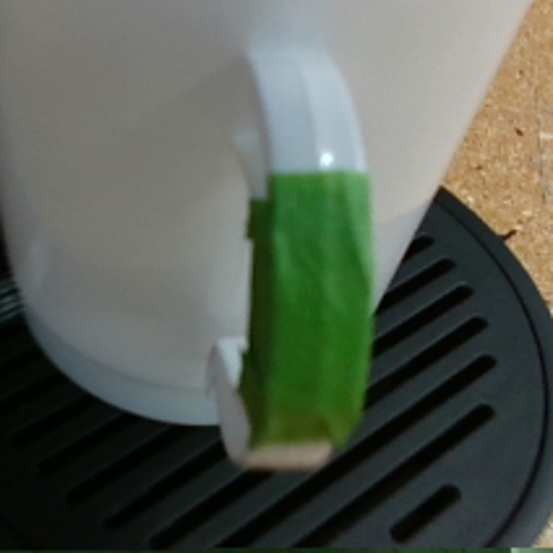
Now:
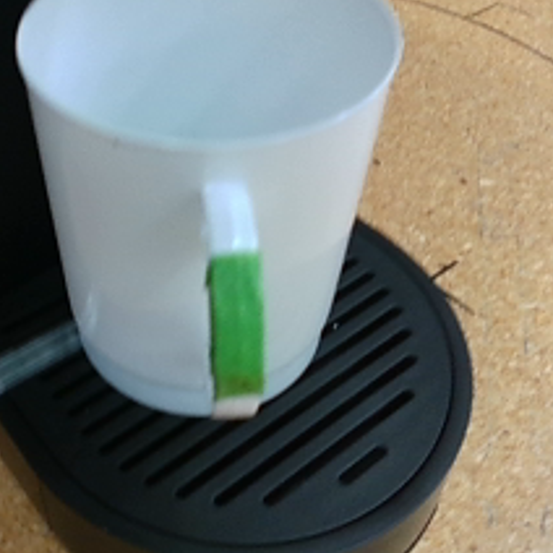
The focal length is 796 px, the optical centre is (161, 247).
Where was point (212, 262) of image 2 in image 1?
[273, 188]
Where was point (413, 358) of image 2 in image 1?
[489, 360]
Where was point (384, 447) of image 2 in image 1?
[455, 487]
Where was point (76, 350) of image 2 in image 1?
[15, 320]
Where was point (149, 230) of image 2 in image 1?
[144, 132]
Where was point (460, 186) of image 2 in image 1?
[515, 138]
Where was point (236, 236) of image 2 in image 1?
[321, 142]
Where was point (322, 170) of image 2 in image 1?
[461, 43]
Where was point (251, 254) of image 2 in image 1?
[353, 178]
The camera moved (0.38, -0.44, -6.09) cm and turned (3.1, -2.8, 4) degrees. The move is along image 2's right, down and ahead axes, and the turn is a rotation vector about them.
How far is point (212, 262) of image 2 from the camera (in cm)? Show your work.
Same point in image 1: (273, 188)
Lens distortion: small
With the camera's turn undone = (273, 188) rotated by (-3.1, 2.8, -4) degrees = (310, 222)
Parallax in x = 310 - 212 = 98 px
Pixels from centre = 310 - 161 = 149 px
Depth = (focal length * move right - pixels from centre * move ahead) / parallax = (796 * 0.38 - 149 * (-6.09)) / 98 = (302.48 - (-907.41)) / 98 = 1209.89 / 98 = 12.3 cm
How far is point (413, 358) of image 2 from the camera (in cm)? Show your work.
Same point in image 1: (489, 360)
Lens distortion: small
With the camera's turn undone = (489, 360) rotated by (-3.1, 2.8, -4) degrees = (547, 382)
Parallax in x = 547 - 413 = 134 px
Pixels from centre = 547 - 161 = 386 px
Depth = (focal length * move right - pixels from centre * move ahead) / parallax = (796 * 0.38 - 386 * (-6.09)) / 134 = (302.48 - (-2350.74)) / 134 = 2653.22 / 134 = 19.8 cm
